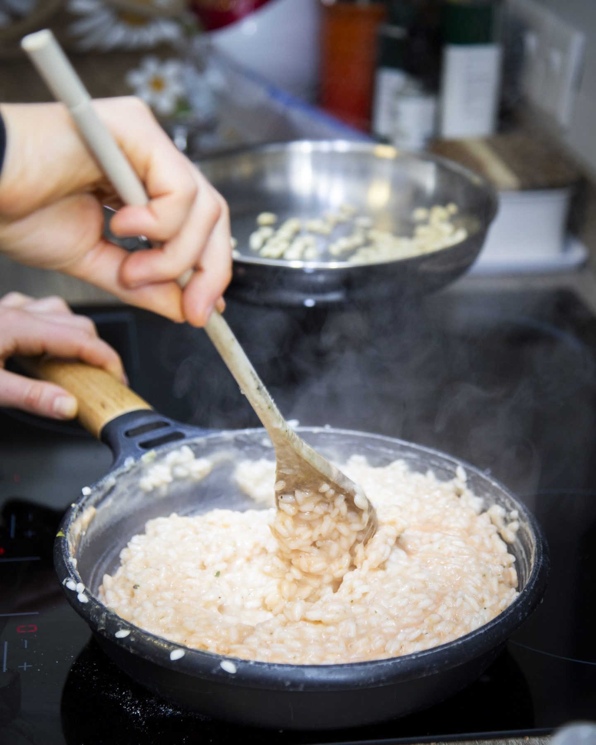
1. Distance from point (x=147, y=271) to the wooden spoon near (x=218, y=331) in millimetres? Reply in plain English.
Roughly 56 mm in a straight line.
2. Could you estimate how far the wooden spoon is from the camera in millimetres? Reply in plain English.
Roughly 639 mm.
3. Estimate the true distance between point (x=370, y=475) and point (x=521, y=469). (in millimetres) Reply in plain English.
I get 124 mm.
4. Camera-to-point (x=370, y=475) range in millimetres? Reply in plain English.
I'd estimate 798 mm.
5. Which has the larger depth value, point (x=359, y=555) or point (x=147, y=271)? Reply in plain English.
Point (x=359, y=555) is deeper.
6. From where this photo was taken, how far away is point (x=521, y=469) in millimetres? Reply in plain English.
It's 851 mm away.
